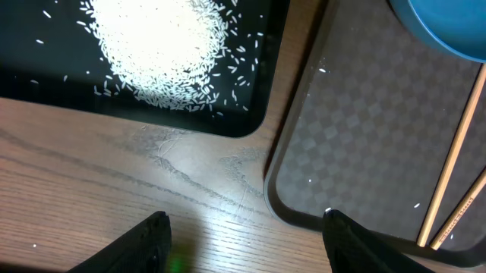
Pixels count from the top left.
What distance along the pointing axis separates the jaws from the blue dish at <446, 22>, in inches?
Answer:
7.5 inches.
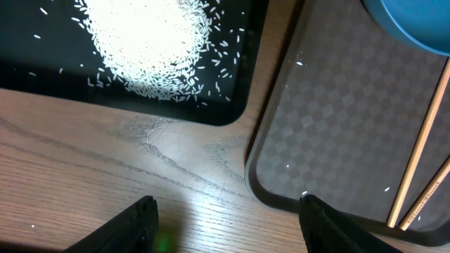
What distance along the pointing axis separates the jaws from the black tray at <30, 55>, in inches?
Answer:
6.0 inches.
